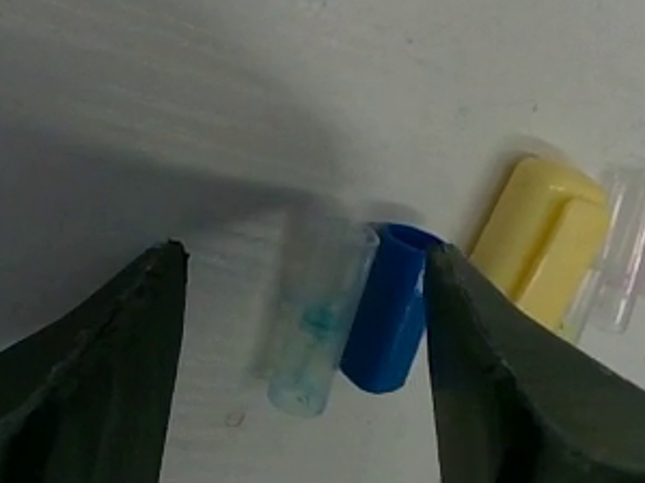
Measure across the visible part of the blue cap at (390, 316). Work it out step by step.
Real span ≈ 3.3 cm
Edge pixels: (370, 390), (415, 226)
Apparent span = √((415 − 370)² + (390 − 226)²) = 170 px
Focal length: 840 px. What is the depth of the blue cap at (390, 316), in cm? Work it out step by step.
Distance from the camera = focal length × real span ÷ apparent span = 840 × 3.3 ÷ 170 = 16.3 cm
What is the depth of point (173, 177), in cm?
14.5
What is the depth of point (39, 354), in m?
0.095
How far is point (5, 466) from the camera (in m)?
0.067
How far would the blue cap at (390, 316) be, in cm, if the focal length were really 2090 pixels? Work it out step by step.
Distance from the camera = focal length × real span ÷ apparent span = 2090 × 3.3 ÷ 170 = 40.6 cm
